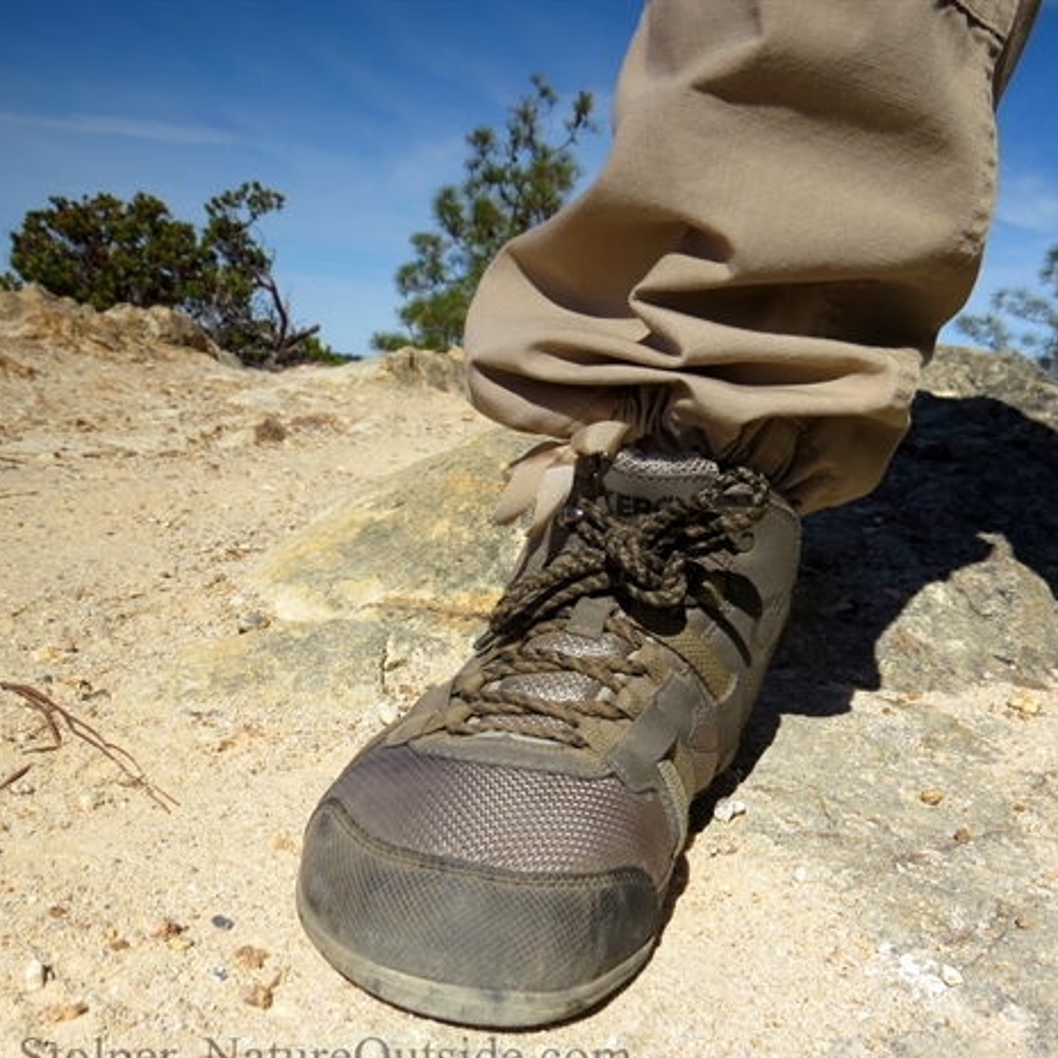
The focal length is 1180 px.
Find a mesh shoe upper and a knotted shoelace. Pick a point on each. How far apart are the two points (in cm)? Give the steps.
Mesh shoe upper: pixel (558, 754), depth ≈ 37.4 cm
Knotted shoelace: pixel (599, 572), depth ≈ 41.6 cm
Offset in the image plane ≈ 5.9 cm
Depth offset = 41.6 − 37.4 = 4.2 cm
Straight-line distance = √(offset in the image plane² + depth offset²) = √(5.9² + 4.2²) = 7.2 cm
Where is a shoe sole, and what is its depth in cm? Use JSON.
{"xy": [467, 997], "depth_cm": 32.8}
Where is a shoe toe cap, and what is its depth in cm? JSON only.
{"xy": [467, 918], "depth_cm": 33.3}
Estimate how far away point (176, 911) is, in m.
0.370
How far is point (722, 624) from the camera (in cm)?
42.8
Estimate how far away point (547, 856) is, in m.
0.347
